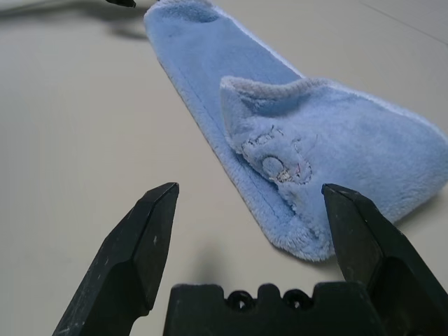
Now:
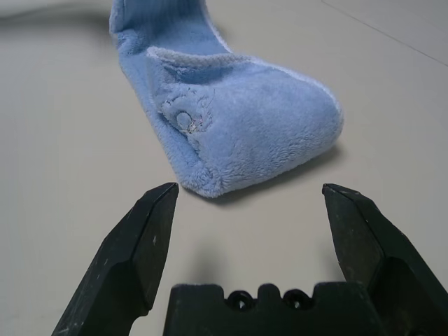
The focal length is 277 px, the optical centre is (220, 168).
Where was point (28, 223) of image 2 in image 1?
[80, 205]
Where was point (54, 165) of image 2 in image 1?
[100, 153]
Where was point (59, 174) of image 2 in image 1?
[105, 161]
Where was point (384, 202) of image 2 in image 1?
hidden
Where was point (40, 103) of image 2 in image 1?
[84, 95]
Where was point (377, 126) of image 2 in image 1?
hidden
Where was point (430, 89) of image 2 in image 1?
out of view
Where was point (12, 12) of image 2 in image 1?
[53, 9]
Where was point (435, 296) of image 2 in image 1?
on the gripper
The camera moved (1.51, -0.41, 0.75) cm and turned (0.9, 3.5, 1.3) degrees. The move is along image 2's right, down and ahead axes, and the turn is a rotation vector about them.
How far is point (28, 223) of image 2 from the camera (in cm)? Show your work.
Match in image 1: (80, 205)
Lens distortion: small
Without the rotation = (80, 205) rotated by (-0.9, -3.5, -1.3) degrees = (59, 214)
Disparity in x = 59 - 28 = 31 px
Pixels from centre = 59 - 220 = -161 px
Depth = (focal length × move right - pixels from centre × move ahead) / disparity = (277 × 1.51 - (-161) × 0.75) / 31 = (418.27 - (-120.75)) / 31 = 539.02 / 31 = 17.4 cm
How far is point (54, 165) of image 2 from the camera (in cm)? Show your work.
Match in image 1: (100, 153)
Lens distortion: small
Without the rotation = (100, 153) rotated by (-0.9, -3.5, -1.3) degrees = (79, 160)
Disparity in x = 79 - 54 = 25 px
Pixels from centre = 79 - 220 = -141 px
Depth = (focal length × move right - pixels from centre × move ahead) / disparity = (277 × 1.51 - (-141) × 0.75) / 25 = (418.27 - (-105.75)) / 25 = 524.02 / 25 = 21.0 cm
